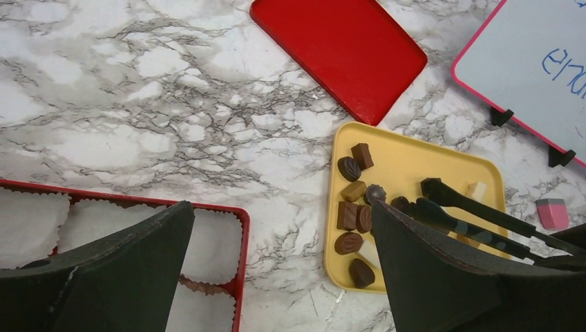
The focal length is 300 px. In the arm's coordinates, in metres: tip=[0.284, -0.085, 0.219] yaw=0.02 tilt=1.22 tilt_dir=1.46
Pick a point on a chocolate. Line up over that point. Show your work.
Chocolate: pixel (347, 216)
Going straight down, the gripper lands at: (229, 242)
Error right in the picture: about 0.142 m
Error up in the picture: about 0.033 m
Picture right, in the arm's axes = (cos(yaw), sin(yaw)) = (cos(0.02), sin(0.02)) = (1.000, 0.020)
Picture up, in the arm's axes = (-sin(yaw), cos(yaw)) = (-0.020, 1.000)
Move = error right * picture right + error up * picture up = 0.142 * (1.000, 0.020) + 0.033 * (-0.020, 1.000) = (0.141, 0.036) m
Goal = tip + move = (0.284, -0.085) + (0.141, 0.036) = (0.425, -0.049) m
Distance to move = sqrt(0.141^2 + 0.036^2) = 0.146 m
Already lined up (within 0.02 m)? 0.146 >= 0.02, so no
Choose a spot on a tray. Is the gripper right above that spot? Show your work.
Tray: pixel (414, 156)
Going straight down, the gripper lands at: (229, 242)
Error right in the picture: about 0.269 m
Error up in the picture: about 0.131 m
Picture right, in the arm's axes = (cos(yaw), sin(yaw)) = (cos(0.02), sin(0.02)) = (1.000, 0.020)
Picture up, in the arm's axes = (-sin(yaw), cos(yaw)) = (-0.020, 1.000)
Move = error right * picture right + error up * picture up = 0.269 * (1.000, 0.020) + 0.131 * (-0.020, 1.000) = (0.266, 0.136) m
Goal = tip + move = (0.284, -0.085) + (0.266, 0.136) = (0.550, 0.051) m
Distance to move = sqrt(0.266^2 + 0.136^2) = 0.299 m
Lined up (within 0.02 m)? 0.299 >= 0.02, so no
